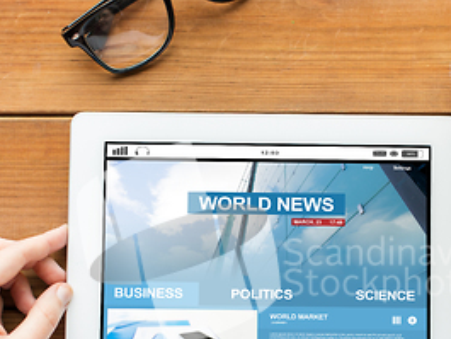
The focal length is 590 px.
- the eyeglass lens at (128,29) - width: 2 in
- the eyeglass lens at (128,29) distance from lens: 14 in
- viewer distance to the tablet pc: 14 in
